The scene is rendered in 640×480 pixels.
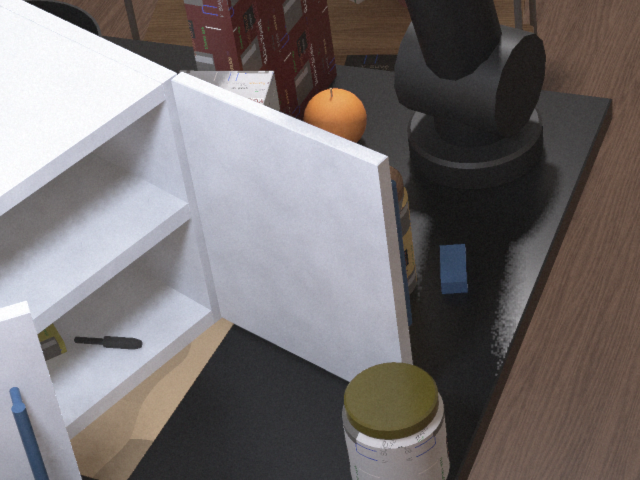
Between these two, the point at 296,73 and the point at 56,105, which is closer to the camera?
the point at 56,105

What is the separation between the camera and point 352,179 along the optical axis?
144.4 centimetres

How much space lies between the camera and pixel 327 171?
146.0 centimetres

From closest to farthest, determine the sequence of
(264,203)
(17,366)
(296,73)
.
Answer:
(17,366), (264,203), (296,73)

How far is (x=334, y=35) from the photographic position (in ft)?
8.77

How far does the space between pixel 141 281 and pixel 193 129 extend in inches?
9.69

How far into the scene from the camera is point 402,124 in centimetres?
192.1

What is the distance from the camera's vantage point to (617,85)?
3.00 metres

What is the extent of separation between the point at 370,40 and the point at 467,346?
1.08m

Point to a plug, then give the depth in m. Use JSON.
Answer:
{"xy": [111, 342], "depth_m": 1.674}

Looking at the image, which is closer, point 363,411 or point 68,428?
point 363,411

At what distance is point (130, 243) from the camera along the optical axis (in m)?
1.58

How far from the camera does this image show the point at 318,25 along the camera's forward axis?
1931 mm

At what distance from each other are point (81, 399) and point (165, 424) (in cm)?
8.2

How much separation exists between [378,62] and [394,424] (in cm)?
145.3

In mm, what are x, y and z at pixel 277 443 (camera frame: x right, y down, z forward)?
(-38, 182, 1589)

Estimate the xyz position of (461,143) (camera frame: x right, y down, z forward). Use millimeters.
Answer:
(145, -99, 1820)

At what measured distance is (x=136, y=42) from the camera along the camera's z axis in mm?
2101
